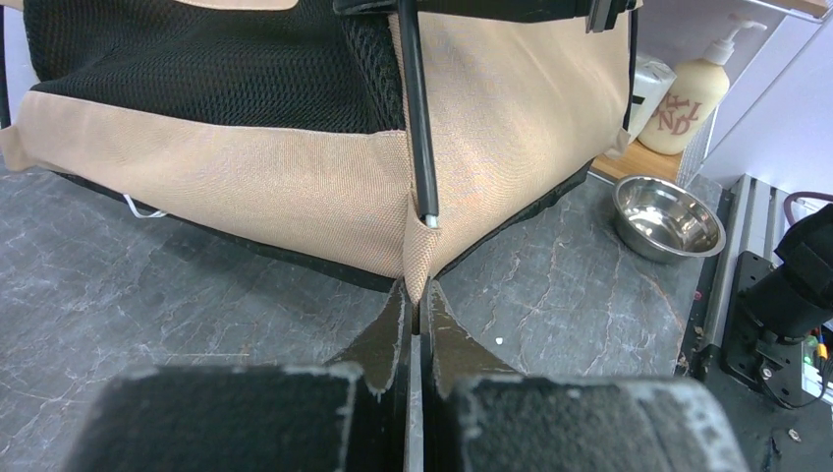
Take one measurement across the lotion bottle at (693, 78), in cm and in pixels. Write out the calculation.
True size ≈ 7.6 cm
Edges: (676, 68), (723, 97)
Size in the image = √((723 - 676)² + (97 - 68)²) = 55 px
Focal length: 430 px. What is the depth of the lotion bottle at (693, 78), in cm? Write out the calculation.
Depth = focal length × true size / size in the image = 430 × 7.6 / 55 = 59.4 cm
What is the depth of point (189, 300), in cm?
36.2
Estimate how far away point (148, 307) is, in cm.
35.1
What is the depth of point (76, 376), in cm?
30.6
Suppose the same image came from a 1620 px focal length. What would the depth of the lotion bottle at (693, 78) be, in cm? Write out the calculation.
Depth = focal length × true size / size in the image = 1620 × 7.6 / 55 = 223.9 cm
